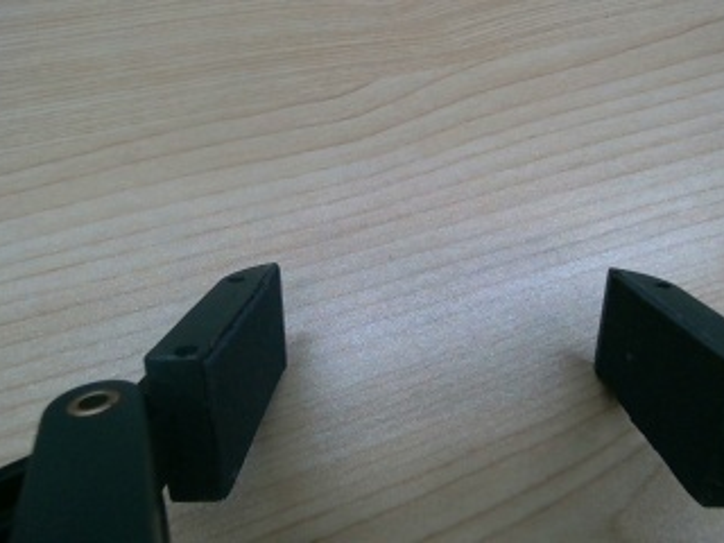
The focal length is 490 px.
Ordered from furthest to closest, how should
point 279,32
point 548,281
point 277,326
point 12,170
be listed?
point 279,32, point 12,170, point 548,281, point 277,326

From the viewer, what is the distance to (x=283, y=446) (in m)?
0.10

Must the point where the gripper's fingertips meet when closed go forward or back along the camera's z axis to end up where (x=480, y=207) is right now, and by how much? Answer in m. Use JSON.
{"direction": "forward", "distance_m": 0.018}

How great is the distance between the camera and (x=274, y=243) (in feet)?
0.42

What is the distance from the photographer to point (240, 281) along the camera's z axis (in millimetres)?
87

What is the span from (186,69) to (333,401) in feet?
0.39

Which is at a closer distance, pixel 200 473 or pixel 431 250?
pixel 200 473

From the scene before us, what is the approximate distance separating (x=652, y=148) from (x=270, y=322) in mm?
121

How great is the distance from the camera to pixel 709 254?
0.12 meters

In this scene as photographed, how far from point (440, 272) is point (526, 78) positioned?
0.08 m

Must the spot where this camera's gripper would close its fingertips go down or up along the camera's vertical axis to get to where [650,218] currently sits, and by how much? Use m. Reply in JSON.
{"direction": "up", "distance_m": 0.022}

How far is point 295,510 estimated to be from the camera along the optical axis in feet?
0.32

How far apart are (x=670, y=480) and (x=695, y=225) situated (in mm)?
67

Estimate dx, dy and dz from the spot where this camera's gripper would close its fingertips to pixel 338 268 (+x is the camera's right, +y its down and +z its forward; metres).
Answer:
(-0.023, -0.008, 0.011)

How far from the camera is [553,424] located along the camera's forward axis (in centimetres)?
10.3

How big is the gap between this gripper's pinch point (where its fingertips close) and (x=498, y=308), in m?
0.02

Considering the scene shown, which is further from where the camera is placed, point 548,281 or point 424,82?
point 424,82

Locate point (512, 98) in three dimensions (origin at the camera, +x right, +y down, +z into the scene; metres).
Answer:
(0.046, -0.053, 0.148)

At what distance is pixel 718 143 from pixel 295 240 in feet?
0.41

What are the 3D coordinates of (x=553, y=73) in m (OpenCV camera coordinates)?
(0.061, -0.063, 0.152)

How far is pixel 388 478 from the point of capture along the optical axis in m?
0.10

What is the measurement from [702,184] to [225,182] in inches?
5.24

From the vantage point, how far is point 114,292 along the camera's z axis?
0.404ft

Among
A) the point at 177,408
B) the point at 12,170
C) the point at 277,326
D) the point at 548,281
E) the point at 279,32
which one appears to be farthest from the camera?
the point at 279,32

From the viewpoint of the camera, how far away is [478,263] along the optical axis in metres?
0.12

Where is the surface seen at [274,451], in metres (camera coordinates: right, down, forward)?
(-0.018, 0.037, 0.104)

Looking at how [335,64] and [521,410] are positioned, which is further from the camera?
[335,64]
